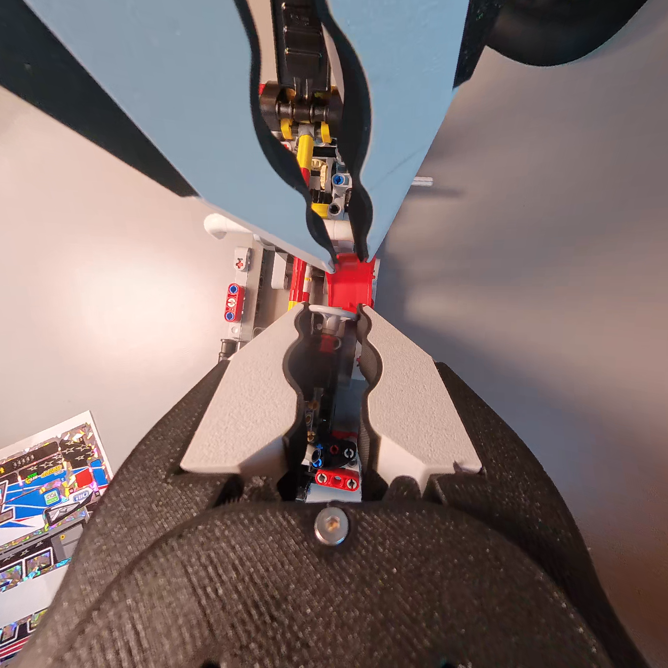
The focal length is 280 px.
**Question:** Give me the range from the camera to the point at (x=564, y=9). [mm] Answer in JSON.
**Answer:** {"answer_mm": 148}

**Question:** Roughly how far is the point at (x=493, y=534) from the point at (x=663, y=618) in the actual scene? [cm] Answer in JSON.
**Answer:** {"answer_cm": 21}

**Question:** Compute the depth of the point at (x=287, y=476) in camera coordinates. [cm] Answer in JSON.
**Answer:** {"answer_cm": 16}

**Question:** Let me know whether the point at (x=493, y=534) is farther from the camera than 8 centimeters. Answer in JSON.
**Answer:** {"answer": false}

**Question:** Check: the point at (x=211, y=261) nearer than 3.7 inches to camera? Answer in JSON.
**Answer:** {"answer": false}

